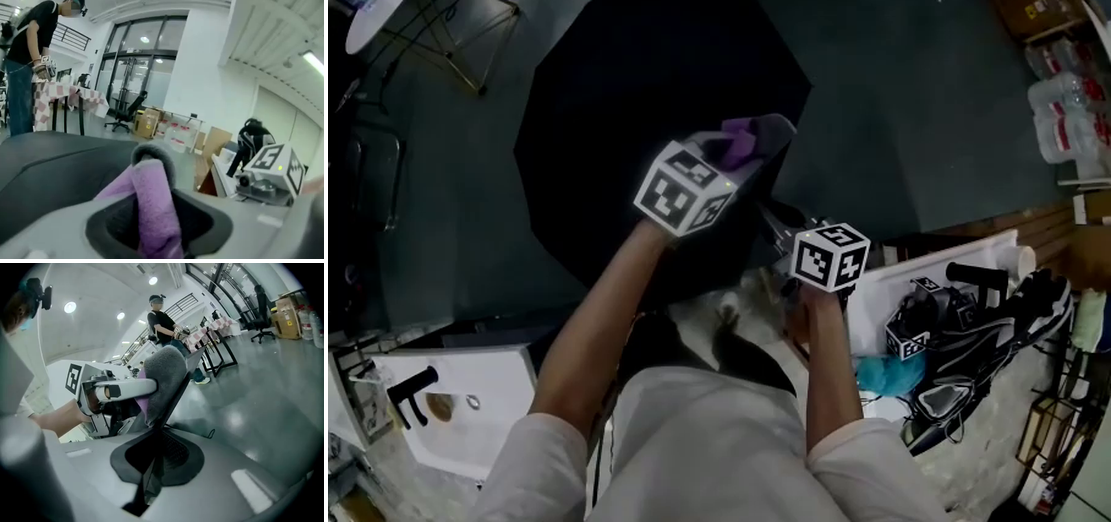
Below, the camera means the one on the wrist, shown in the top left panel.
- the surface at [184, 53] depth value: 2.6 m.
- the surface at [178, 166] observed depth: 1.6 m.
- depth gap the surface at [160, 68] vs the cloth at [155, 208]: 3.3 m.
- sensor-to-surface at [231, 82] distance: 2.4 m.
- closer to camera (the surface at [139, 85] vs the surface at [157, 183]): The surface at [157, 183].
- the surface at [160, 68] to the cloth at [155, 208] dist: 3.9 m.
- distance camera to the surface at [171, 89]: 2.9 m.
